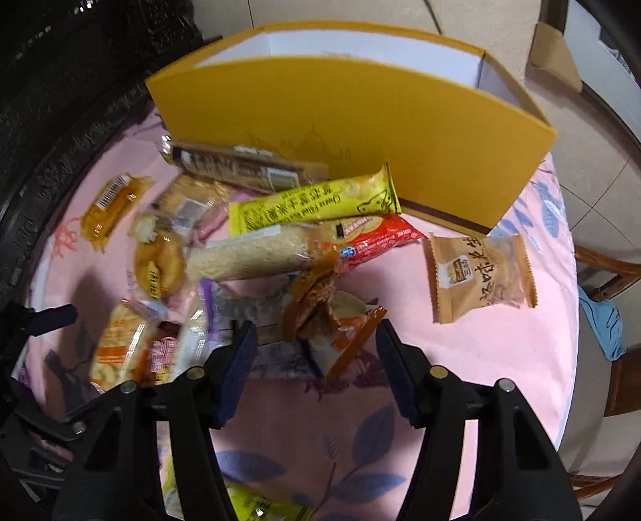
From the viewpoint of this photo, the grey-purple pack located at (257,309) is 13.8 cm away.
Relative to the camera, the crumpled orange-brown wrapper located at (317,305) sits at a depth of 12.8 cm.
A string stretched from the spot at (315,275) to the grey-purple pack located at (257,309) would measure 3.9 cm.
